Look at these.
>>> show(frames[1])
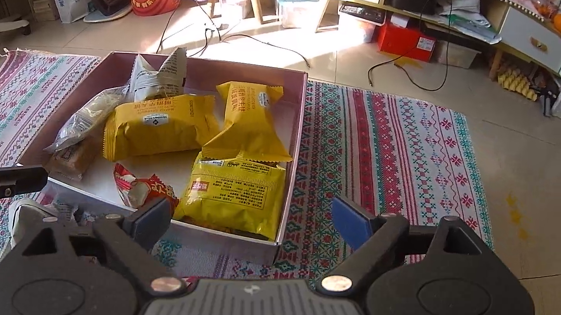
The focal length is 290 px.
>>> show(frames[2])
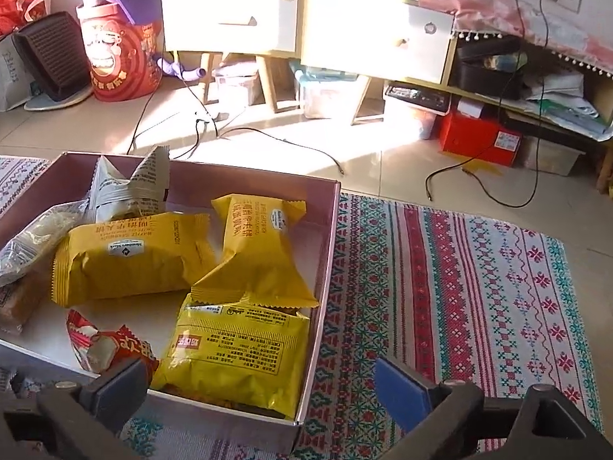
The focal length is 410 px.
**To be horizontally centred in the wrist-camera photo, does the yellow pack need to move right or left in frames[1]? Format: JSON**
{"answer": "right"}

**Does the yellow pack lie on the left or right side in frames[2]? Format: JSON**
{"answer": "left"}

